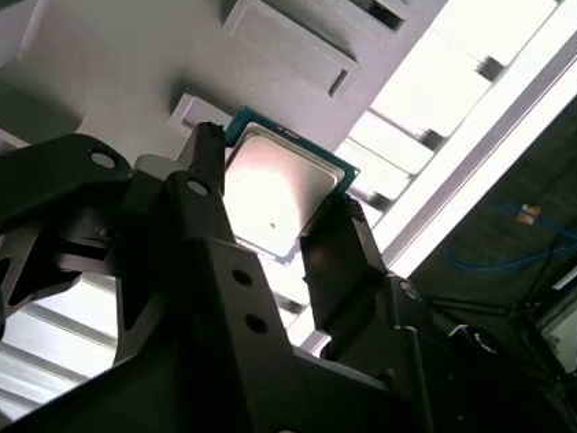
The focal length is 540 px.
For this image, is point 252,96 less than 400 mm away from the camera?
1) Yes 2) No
1
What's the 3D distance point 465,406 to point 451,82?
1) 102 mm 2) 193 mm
2
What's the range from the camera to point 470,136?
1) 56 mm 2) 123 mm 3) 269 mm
3
